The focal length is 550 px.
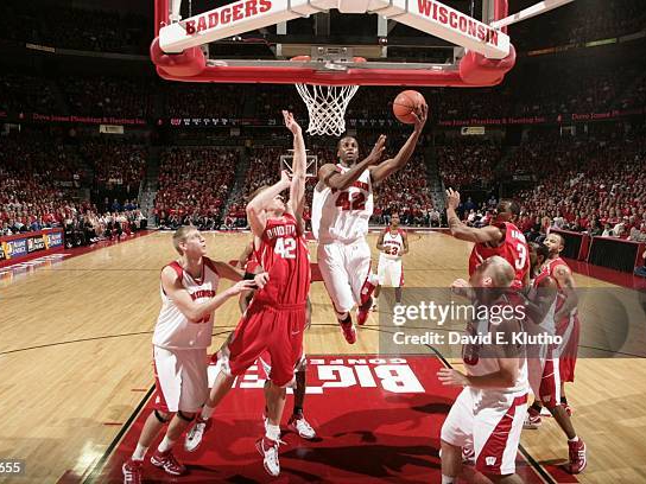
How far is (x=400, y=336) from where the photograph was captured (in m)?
8.27

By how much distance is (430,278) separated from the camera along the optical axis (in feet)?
44.3

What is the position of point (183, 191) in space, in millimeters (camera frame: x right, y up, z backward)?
(-7642, 2762, -30091)

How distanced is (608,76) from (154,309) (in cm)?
2994

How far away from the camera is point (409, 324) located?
30.0 ft

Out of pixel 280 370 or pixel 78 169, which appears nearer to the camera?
pixel 280 370

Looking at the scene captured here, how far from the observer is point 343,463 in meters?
4.37

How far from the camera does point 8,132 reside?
30668 mm

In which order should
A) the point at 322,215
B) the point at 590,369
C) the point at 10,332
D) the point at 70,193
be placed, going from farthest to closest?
the point at 70,193 → the point at 10,332 → the point at 590,369 → the point at 322,215

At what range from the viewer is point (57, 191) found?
2724 centimetres

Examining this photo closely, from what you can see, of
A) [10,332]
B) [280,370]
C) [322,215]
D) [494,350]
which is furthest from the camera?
[10,332]

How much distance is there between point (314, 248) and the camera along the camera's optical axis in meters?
19.5

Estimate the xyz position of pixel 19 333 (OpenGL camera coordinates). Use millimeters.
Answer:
(-4587, -1392, -8265)

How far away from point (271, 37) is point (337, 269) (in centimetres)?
229

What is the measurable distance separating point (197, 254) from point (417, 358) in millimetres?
4017

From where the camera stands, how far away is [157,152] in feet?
110

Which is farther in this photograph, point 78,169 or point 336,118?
point 78,169

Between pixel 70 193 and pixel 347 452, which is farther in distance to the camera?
pixel 70 193

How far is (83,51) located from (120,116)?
393 cm

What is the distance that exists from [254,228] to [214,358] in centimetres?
113

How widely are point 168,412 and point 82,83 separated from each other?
3406 cm

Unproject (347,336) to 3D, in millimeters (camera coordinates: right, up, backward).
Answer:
(213, -827, -4840)

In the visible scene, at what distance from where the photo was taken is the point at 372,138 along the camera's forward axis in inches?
1354
